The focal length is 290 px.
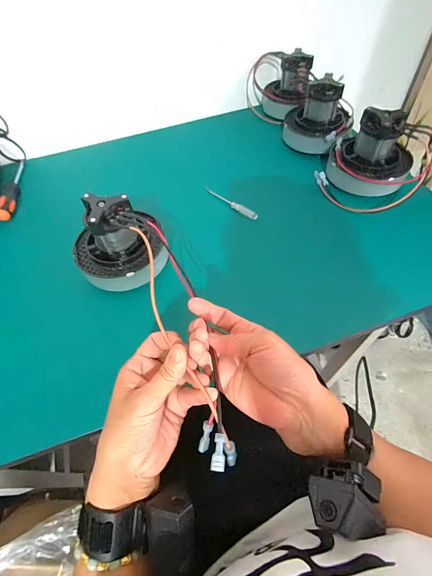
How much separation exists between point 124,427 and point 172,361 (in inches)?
2.44

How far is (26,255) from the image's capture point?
23.23 inches

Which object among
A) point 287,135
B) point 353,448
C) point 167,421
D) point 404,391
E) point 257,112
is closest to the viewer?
point 353,448

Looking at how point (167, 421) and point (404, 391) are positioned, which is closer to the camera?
point (167, 421)

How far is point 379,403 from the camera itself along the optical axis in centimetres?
101.5

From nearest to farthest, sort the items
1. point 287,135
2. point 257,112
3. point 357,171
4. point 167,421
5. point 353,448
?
1. point 353,448
2. point 167,421
3. point 357,171
4. point 287,135
5. point 257,112

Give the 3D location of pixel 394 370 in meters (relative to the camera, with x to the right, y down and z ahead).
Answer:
(0.674, 0.310, 1.091)

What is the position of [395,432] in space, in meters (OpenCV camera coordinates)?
(0.595, 0.480, 0.962)

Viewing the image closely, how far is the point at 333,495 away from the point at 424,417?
3.458ft

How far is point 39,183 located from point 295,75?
56.0 centimetres

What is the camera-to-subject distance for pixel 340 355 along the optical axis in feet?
2.363

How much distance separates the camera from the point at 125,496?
0.228m

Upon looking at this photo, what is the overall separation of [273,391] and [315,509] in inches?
3.08

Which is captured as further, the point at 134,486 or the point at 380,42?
the point at 380,42

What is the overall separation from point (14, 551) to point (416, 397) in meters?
1.213

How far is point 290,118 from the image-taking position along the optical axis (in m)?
0.570

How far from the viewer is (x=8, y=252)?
0.571 metres

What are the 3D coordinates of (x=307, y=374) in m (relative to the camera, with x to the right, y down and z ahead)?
(0.073, 0.068, 0.231)

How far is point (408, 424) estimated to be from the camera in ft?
3.200

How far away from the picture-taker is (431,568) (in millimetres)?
174

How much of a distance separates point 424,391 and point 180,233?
3.631 feet

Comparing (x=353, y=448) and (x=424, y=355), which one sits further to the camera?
(x=424, y=355)

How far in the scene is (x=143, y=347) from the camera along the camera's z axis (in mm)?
274
